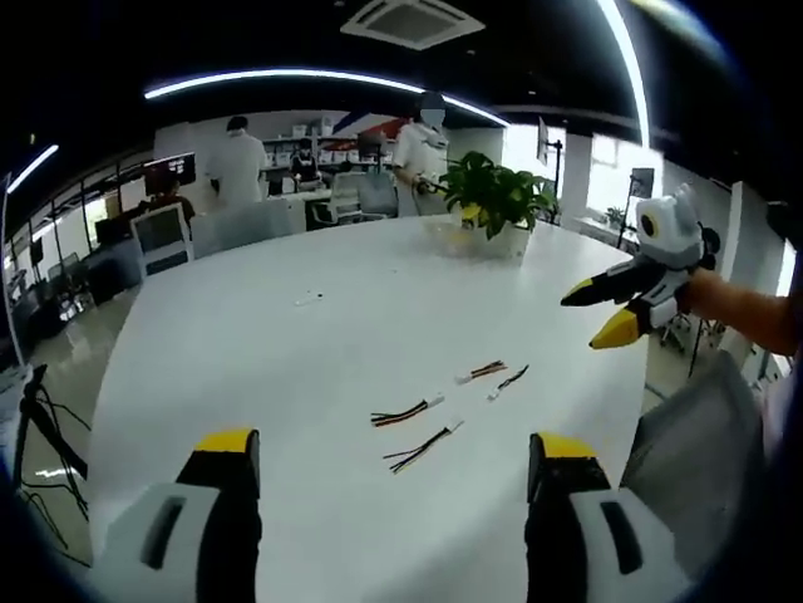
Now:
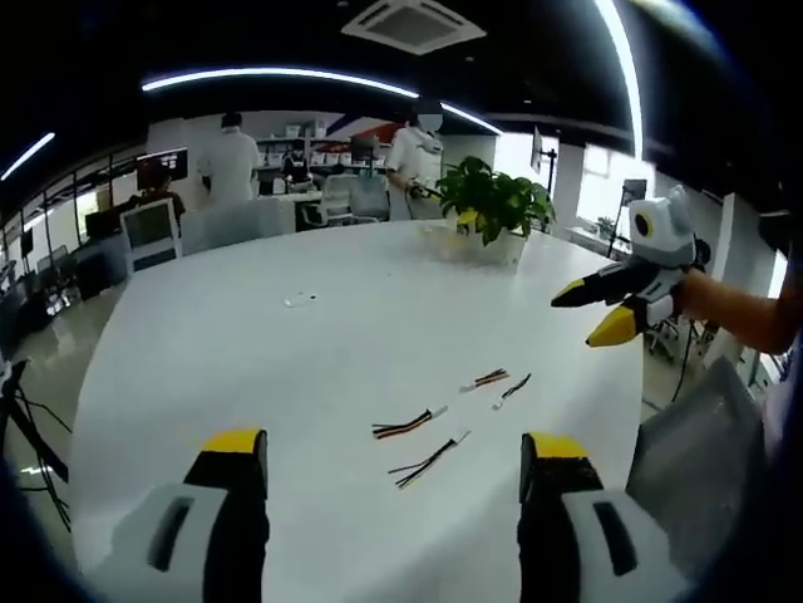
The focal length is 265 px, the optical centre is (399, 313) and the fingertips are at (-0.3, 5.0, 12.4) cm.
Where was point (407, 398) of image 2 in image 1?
[405, 389]
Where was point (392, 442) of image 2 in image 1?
[388, 430]
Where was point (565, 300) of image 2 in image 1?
[573, 300]
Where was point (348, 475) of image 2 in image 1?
[346, 461]
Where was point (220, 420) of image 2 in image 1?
[227, 415]
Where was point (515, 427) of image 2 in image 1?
[510, 418]
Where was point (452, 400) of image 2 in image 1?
[448, 391]
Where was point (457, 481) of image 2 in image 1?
[449, 468]
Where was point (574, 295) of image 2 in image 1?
[582, 295]
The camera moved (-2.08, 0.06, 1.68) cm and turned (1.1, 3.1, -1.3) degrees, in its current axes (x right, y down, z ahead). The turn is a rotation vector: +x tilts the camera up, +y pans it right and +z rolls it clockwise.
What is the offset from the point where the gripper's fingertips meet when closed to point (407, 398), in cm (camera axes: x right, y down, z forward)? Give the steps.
Same point in image 1: (405, 389)
Lens distortion: small
With the camera's turn undone = (405, 389) rotated by (-1.1, -3.1, 1.3) degrees = (389, 395)
Disparity in x = 389 - 407 = -18 px
Pixels from centre = 389 - 399 = -10 px
Depth = (focal length * move right - pixels from centre * move ahead) / disparity = (265 * (-2.08) - (-10) * 1.68) / (-18) = (-551.2 - (-16.8)) / (-18) = -534.4 / (-18) = 29.7 cm
Right of the camera: about 0.9 cm
Down from the camera: about 9.9 cm
Offset = (right, down, depth) - fingertips = (0.9, 9.9, 29.7) - (-0.3, 5.0, 12.4) = (1.2, 4.9, 17.3) cm
Would closing now pinch that exact spot? no
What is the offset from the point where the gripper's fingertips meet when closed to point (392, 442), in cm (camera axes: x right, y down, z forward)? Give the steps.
Same point in image 1: (388, 430)
Lens distortion: small
With the camera's turn undone = (388, 430) rotated by (-1.1, -3.1, 1.3) degrees = (371, 436)
Disparity in x = 371 - 392 = -21 px
Pixels from centre = 371 - 399 = -28 px
Depth = (focal length * move right - pixels from centre * move ahead) / disparity = (265 * (-2.08) - (-28) * 1.68) / (-21) = (-551.2 - (-47.04)) / (-21) = -504.16 / (-21) = 24.0 cm
Right of the camera: about -0.7 cm
Down from the camera: about 12.7 cm
Offset = (right, down, depth) - fingertips = (-0.7, 12.7, 24.0) - (-0.3, 5.0, 12.4) = (-0.4, 7.7, 11.6) cm
Would closing now pinch that exact spot? no
